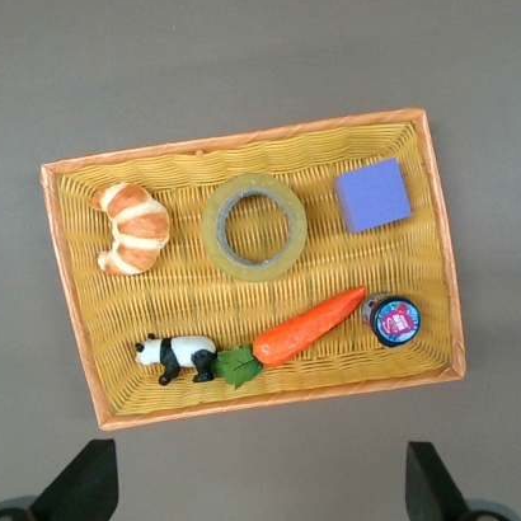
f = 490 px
Please compute the straight-line distance between the tape at 247,184 and the basket at 184,295. -> 0.150 metres
From this photo, how wide is the tape at 247,184? -> 0.108 metres
Tell me how long the basket at 184,295 is, end to end. -> 0.395 metres
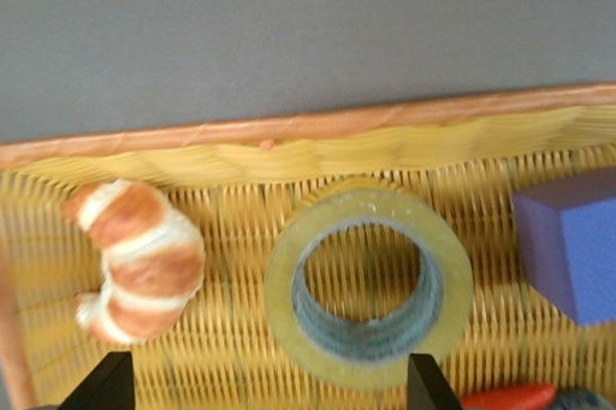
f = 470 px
Please compute the straight-line distance between the basket at 217,373 and the tape at 345,352. -> 0.099 metres
